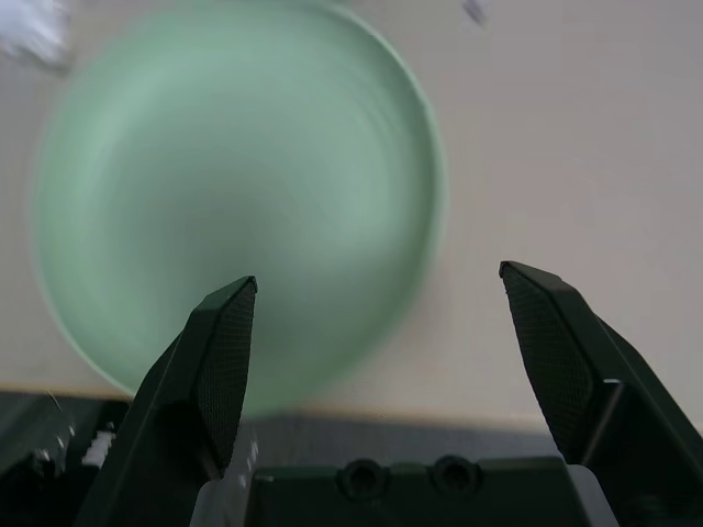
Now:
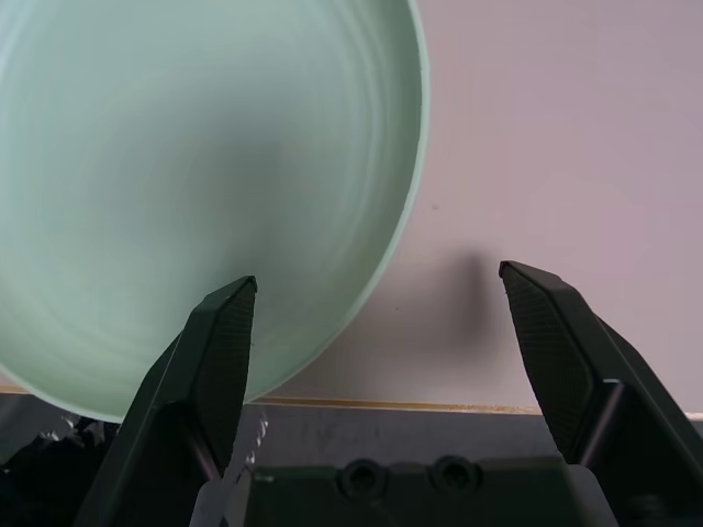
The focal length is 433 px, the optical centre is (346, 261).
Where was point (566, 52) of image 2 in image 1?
[533, 166]
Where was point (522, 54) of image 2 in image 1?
[503, 164]
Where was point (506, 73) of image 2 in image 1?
[492, 176]
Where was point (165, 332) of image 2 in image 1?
hidden
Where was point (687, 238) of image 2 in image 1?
[611, 300]
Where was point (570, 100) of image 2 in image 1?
[535, 199]
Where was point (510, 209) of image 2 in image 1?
[492, 271]
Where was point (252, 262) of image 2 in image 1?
[297, 299]
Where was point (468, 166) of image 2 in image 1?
[463, 239]
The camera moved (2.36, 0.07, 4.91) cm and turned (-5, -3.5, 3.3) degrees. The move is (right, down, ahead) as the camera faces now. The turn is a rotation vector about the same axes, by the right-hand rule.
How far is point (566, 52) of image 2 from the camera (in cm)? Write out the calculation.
In image 1: (533, 166)
Lens distortion: small
Without the rotation = (533, 166) rotated by (5, 3.5, -3.3) degrees = (563, 110)
Shift in y = 110 - 52 = 58 px
Pixels from centre = 110 - 261 = -151 px
Depth = (focal length * move down - pixels from centre * move ahead) / shift = (433 * 0.07 - (-151) * 4.91) / 58 = (30.31 - (-741.41)) / 58 = 771.72 / 58 = 13.3 cm
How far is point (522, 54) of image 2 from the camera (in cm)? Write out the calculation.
In image 1: (503, 164)
Lens distortion: small
Without the rotation = (503, 164) rotated by (5, 3.5, -3.3) degrees = (531, 110)
Shift in y = 110 - 54 = 56 px
Pixels from centre = 110 - 261 = -151 px
Depth = (focal length * move down - pixels from centre * move ahead) / shift = (433 * 0.07 - (-151) * 4.91) / 56 = (30.31 - (-741.41)) / 56 = 771.72 / 56 = 13.8 cm
